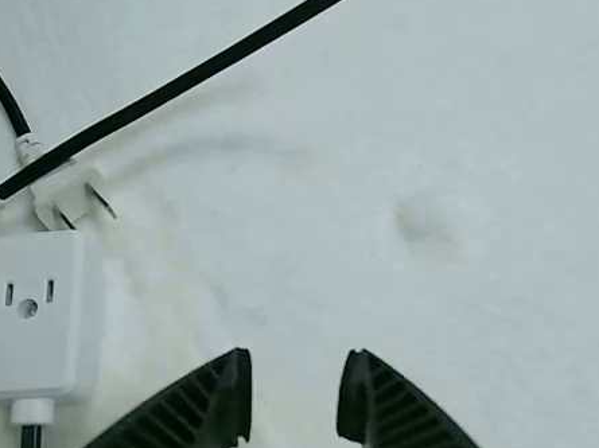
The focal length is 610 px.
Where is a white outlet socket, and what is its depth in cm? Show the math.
Position in the image: (41, 314)
Endpoints: (40, 232), (40, 397)
Size in pixels = 397 - 232 = 165 px
True size ≈ 4.8 cm
Distance = focal length * true size / size in pixels = 610 * 4.8 / 165 = 17.7 cm
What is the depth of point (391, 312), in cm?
18.5
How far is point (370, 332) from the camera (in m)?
0.183
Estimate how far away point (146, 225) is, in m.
0.200
